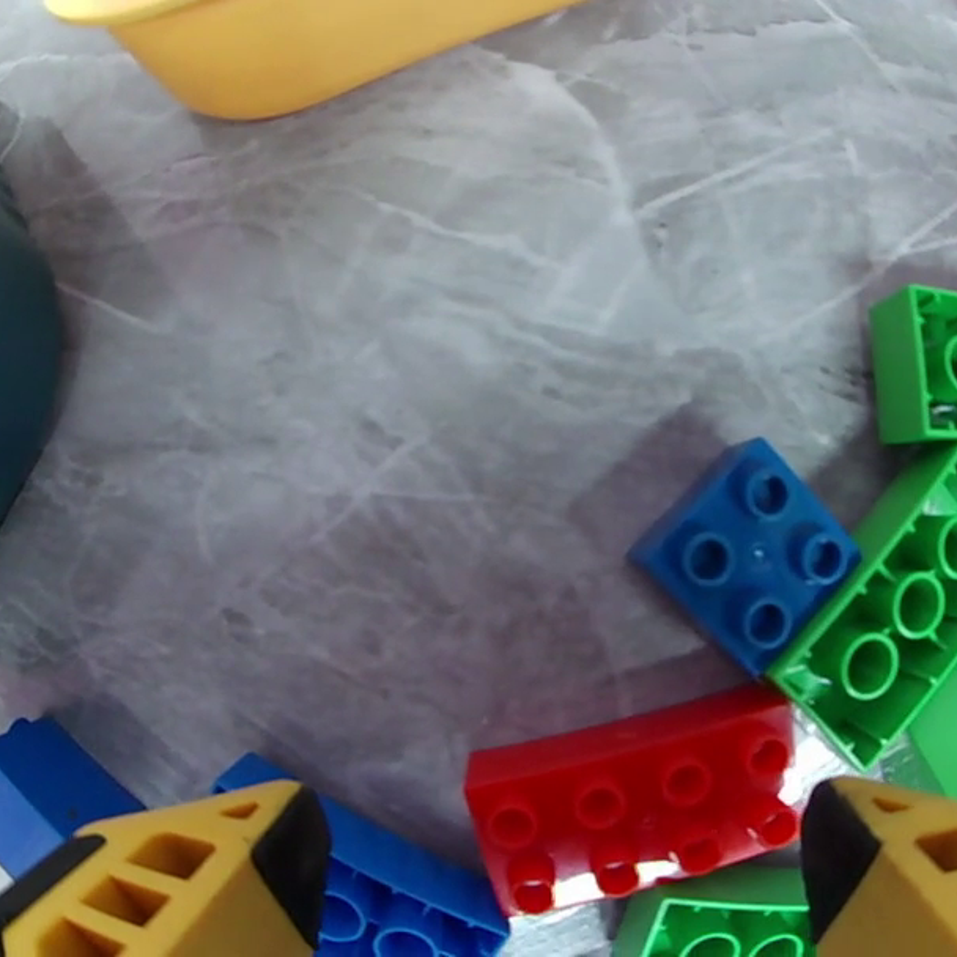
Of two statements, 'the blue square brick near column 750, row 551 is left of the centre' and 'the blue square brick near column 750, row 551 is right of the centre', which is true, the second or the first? the second
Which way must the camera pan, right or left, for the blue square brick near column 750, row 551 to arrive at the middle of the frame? right
